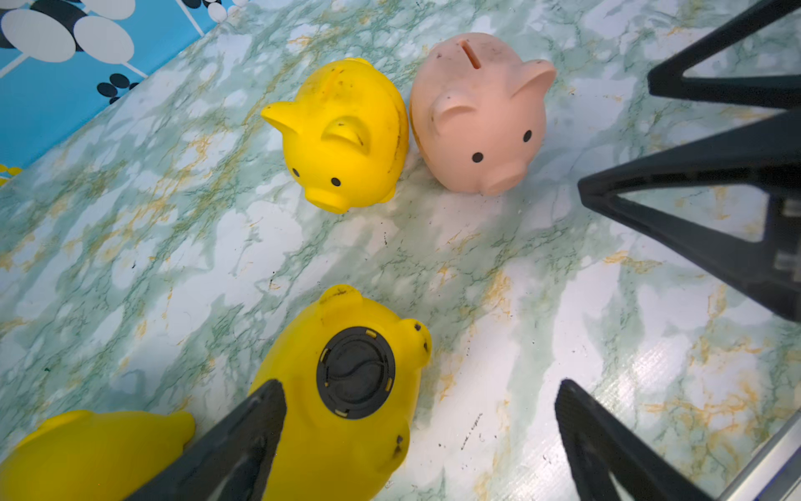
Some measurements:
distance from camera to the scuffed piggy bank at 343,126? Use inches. 7
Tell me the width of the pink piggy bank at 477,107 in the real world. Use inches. 4
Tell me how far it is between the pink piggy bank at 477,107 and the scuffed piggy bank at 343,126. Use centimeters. 9
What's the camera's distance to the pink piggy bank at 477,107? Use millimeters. 179
